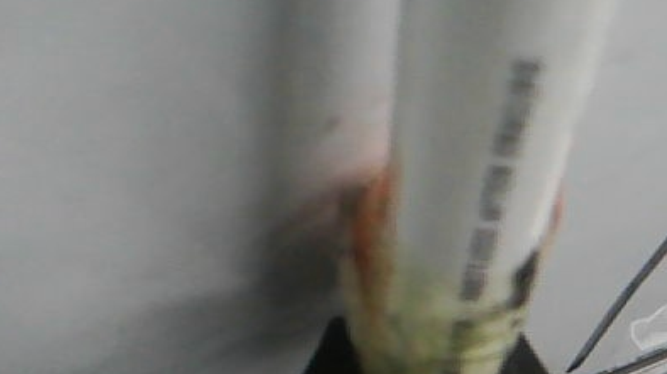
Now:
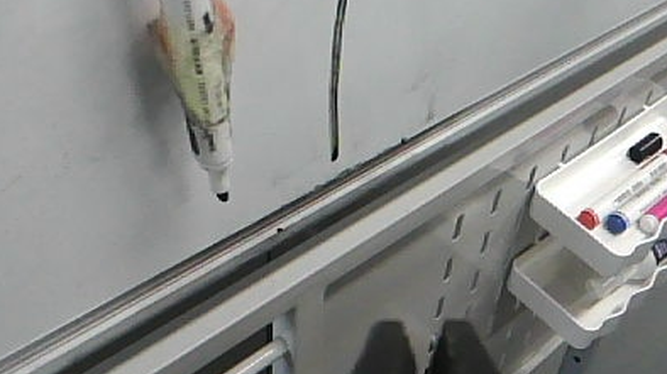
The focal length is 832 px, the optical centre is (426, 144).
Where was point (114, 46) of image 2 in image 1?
[215, 221]
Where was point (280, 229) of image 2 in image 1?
out of view
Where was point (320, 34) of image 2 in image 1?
out of view
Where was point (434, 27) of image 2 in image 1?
out of view
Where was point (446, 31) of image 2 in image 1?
out of view
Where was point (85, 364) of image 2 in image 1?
out of view
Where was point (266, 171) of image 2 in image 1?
out of view
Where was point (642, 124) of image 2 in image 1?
out of view
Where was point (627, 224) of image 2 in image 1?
out of view
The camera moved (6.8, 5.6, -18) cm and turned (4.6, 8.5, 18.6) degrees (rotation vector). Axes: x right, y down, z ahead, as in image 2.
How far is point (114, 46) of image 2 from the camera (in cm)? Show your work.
Match in image 1: (215, 221)
Lens distortion: small
With the camera's turn undone = (215, 221) rotated by (-4.6, -8.5, -18.6) degrees = (125, 382)
Parallax in y = 382 − 46 = 336 px
Pixels from centre = 382 − 144 = 238 px
Depth = (focal length × move down − pixels from centre × move ahead) ÷ parallax = (832 × 5.6 − 238 × (-18)) ÷ 336 = (4659.2 − (-4284)) ÷ 336 = 8943.2 ÷ 336 = 26.6 cm
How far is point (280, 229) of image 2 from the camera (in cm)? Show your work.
Match in image 1: out of view, so can't triangulate
Depth by eye ≈ 38.3 cm
